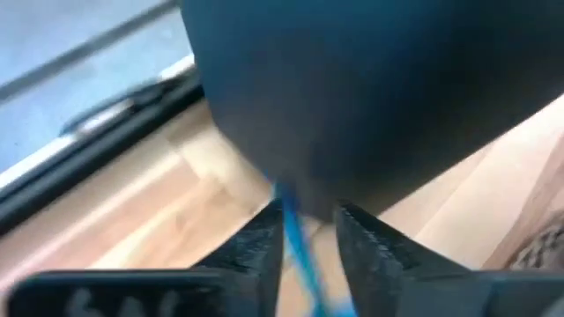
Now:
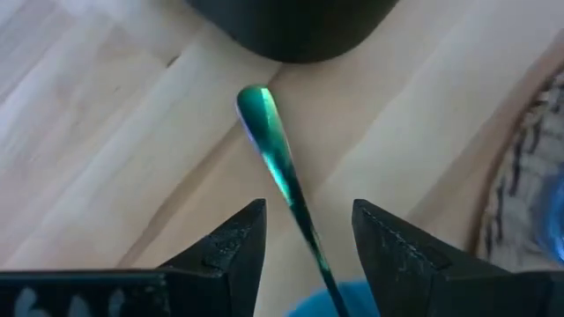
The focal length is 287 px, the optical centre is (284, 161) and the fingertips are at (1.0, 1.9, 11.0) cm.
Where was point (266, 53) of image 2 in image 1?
[313, 213]
